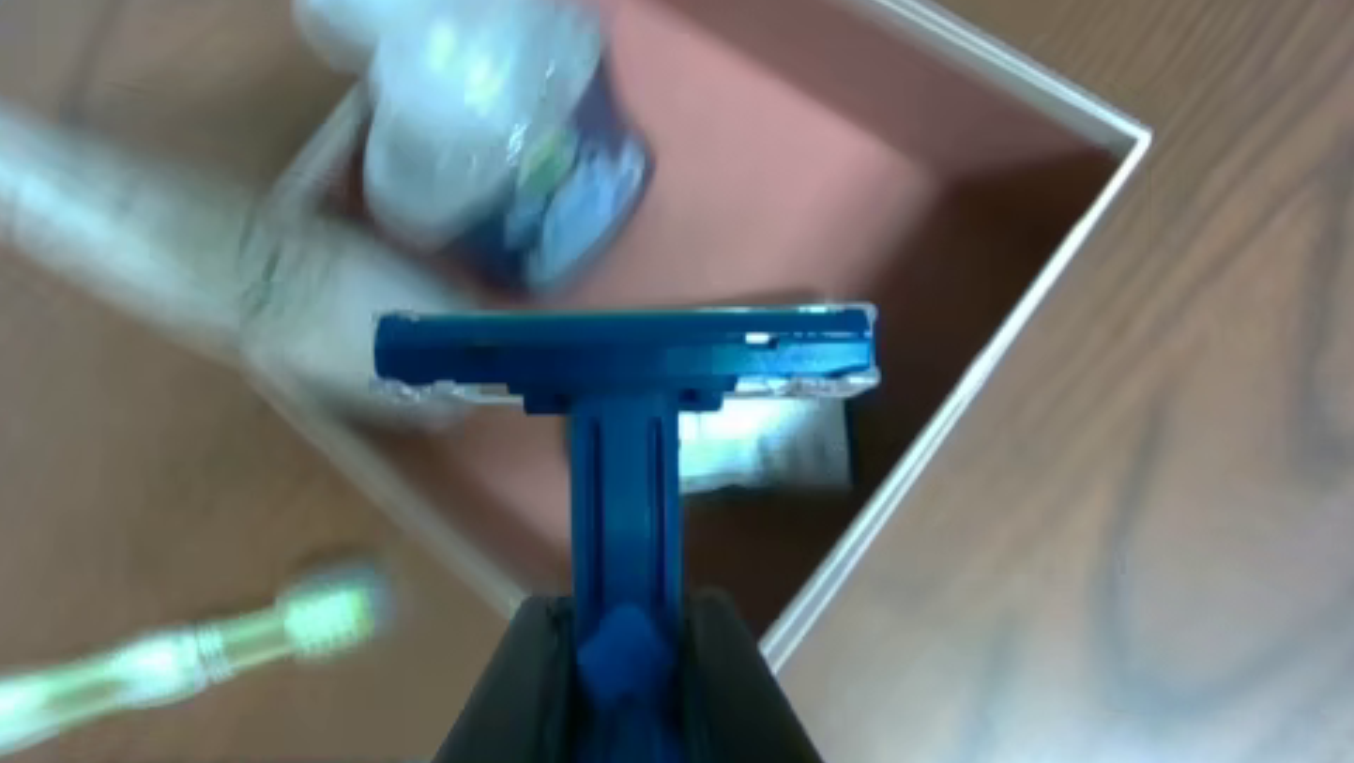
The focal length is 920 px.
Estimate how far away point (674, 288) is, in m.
0.335
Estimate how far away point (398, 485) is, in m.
0.256
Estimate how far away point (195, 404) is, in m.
0.370
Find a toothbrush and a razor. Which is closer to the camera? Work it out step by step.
Toothbrush: pixel (9, 710), depth ≈ 34.9 cm
Razor: pixel (609, 370), depth ≈ 7.6 cm
Compare the depths: 7.6 < 34.9
Closer: razor
